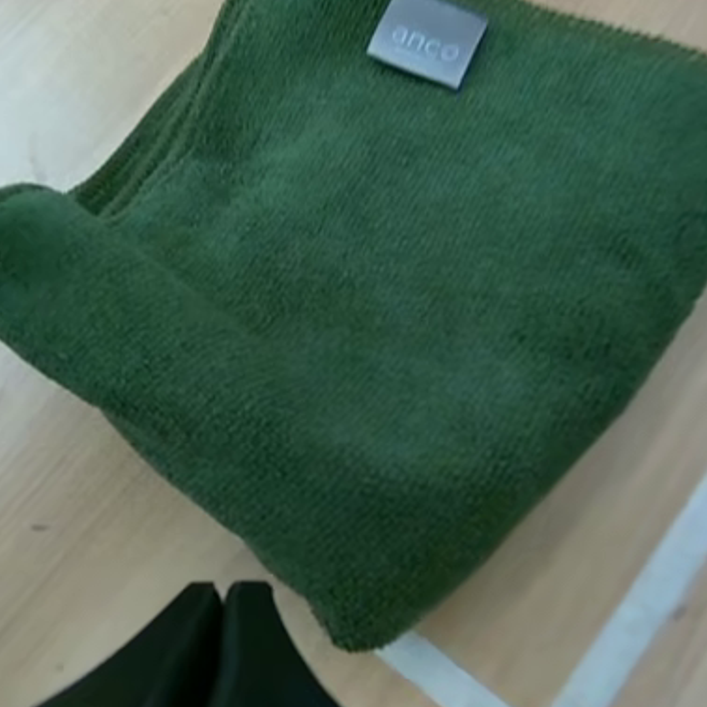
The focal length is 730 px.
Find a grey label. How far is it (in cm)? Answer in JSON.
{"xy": [425, 36], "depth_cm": 22.7}
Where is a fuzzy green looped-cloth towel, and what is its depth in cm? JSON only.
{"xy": [363, 296], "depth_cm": 21.2}
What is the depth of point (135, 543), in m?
0.228
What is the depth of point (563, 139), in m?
0.211
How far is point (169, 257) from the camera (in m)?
0.228
